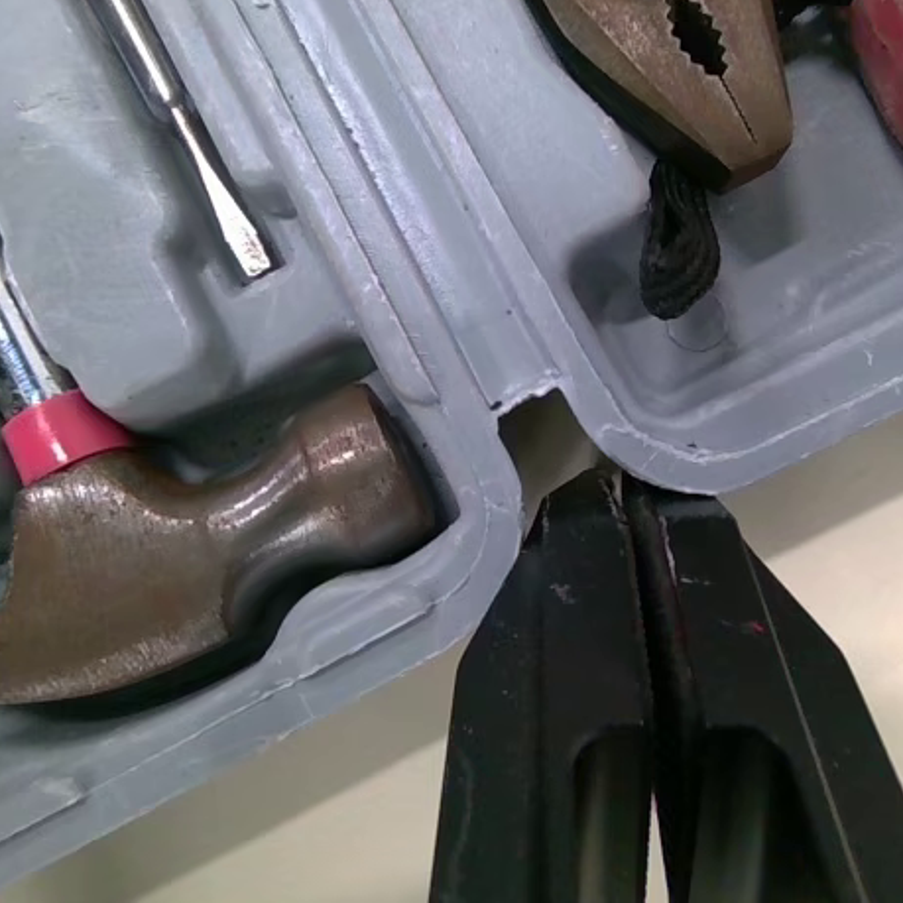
Q1. If fog creeps into the image from the top edge, which of the hammer at (144, 569) or the pink handle at (61, 431) is swallowed first? Answer in JSON.
A1. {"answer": "the pink handle"}

Q2. If you covered the half of the photo that does show the pink handle at (61, 431), which half would stay visible, right or left? Answer in JSON.
A2. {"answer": "right"}

